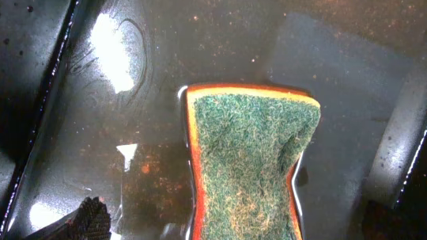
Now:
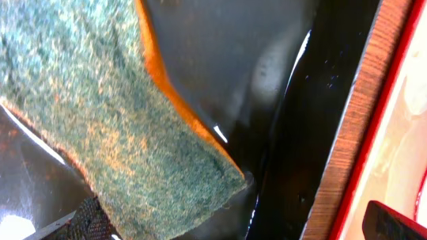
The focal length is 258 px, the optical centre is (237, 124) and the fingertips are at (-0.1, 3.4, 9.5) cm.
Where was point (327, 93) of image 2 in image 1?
out of view
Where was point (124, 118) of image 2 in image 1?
[264, 198]
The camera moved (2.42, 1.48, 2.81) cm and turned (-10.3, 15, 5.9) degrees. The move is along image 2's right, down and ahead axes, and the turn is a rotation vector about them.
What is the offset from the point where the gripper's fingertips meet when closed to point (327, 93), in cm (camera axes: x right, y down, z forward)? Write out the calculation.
Match in image 1: out of view, so can't triangulate
Depth by eye ≈ 11.0 cm
Right of the camera = (x - centre x) · depth / focal length = (327 - 237) · 11.0 / 258 = 3.8 cm
Down from the camera = (y - centre y) · depth / focal length = (93 - 124) · 11.0 / 258 = -1.3 cm
Offset = (right, down, depth) - fingertips = (3.8, -1.3, 11.0) - (-0.1, 3.4, 9.5) = (3.9, -4.7, 1.5) cm
Between the fingers? no
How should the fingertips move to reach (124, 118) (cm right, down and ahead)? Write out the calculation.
Match in image 1: (264, 198)
Lens distortion: small
Without the rotation = (264, 198) rotated by (10.3, -15, -5.9) degrees = (201, 150)
Parallax in x = 201 - 124 = 77 px
Pixels from centre = 201 - 237 = -36 px
Depth = (focal length · move right - pixels from centre · move ahead) / parallax = (258 · 2.42 - (-36) · 2.81) / 77 = (624.36 - (-101.16)) / 77 = 725.52 / 77 = 9.4 cm
Right of the camera = (x - centre x) · depth / focal length = (124 - 237) · 9.4 / 258 = -4.1 cm
Down from the camera = (y - centre y) · depth / focal length = (118 - 124) · 9.4 / 258 = -0.2 cm
Offset = (right, down, depth) - fingertips = (-4.1, -0.2, 9.4) - (-0.1, 3.4, 9.5) = (-4.0, -3.6, -0.1) cm
Between the fingers? no
